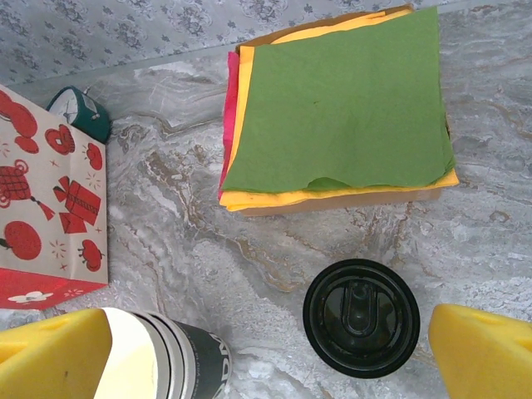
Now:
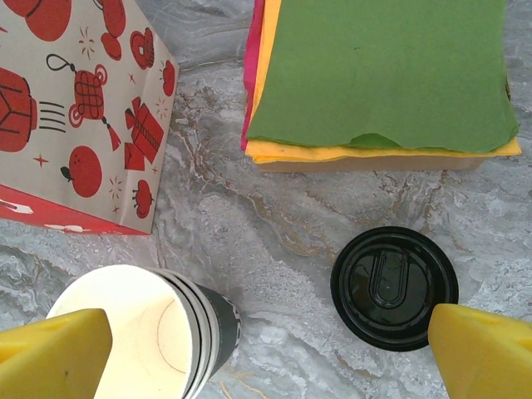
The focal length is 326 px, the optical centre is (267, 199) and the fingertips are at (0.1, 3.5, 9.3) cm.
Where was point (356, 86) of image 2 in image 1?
[314, 136]
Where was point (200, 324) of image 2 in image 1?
[171, 356]
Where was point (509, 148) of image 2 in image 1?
[447, 179]
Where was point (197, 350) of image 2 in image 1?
[166, 379]
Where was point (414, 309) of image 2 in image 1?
[386, 336]
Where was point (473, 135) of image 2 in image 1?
[414, 170]
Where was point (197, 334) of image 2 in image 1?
[166, 365]
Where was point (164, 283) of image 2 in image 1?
[136, 319]
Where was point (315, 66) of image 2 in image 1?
[281, 121]
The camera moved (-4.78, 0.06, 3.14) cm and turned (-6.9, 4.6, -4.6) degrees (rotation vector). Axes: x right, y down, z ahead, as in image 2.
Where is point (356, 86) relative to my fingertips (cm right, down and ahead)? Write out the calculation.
Match in image 1: (314, 136)
Lens distortion: small
With the camera's turn undone = (314, 136) rotated by (6.9, -4.6, 4.6) degrees = (295, 98)
Shift in x = 295 − 356 = -61 px
Pixels from centre = 295 − 267 = 28 px
Depth = (focal length × move right − pixels from centre × move ahead) / shift = (326 × (-4.78) − 28 × 3.14) / (-61) = (-1558.28 − 87.92) / (-61) = -1646.2 / (-61) = 27.0 cm
Right of the camera = (x − centre x) × depth / focal length = (356 − 267) × 27.0 / 326 = 7.4 cm
Down from the camera = (y − centre y) × depth / focal length = (86 − 199) × 27.0 / 326 = -9.4 cm
From the fingertips = (right, down, depth) − fingertips = (7.4, -9.4, 27.0) − (0.1, 3.5, 9.3) = (7.3, -12.9, 17.7) cm
Would closing now pinch that exact spot? no
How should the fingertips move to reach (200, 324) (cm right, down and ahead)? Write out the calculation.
Match in image 1: (171, 356)
Lens distortion: small
With the camera's turn undone = (171, 356) rotated by (6.9, -4.6, 4.6) degrees = (137, 305)
Shift in x = 137 − 200 = -63 px
Pixels from centre = 137 − 267 = -130 px
Depth = (focal length × move right − pixels from centre × move ahead) / shift = (326 × (-4.78) − (-130) × 3.14) / (-63) = (-1558.28 − (-408.2)) / (-63) = -1150.08 / (-63) = 18.3 cm
Right of the camera = (x − centre x) × depth / focal length = (200 − 267) × 18.3 / 326 = -3.8 cm
Down from the camera = (y − centre y) × depth / focal length = (324 − 199) × 18.3 / 326 = 7.0 cm
From the fingertips = (right, down, depth) − fingertips = (-3.8, 7.0, 18.3) − (0.1, 3.5, 9.3) = (-3.9, 3.5, 9.0) cm
Would closing now pinch that exact spot? no
